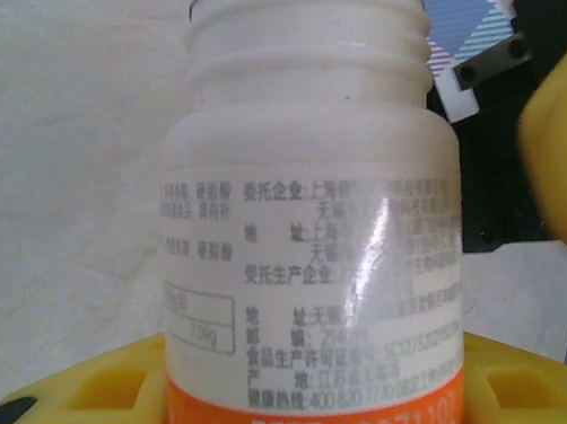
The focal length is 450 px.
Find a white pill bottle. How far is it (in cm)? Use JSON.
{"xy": [311, 175], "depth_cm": 5.0}
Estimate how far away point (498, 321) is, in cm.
46.5
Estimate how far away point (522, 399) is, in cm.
6.6
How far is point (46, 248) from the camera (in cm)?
32.2
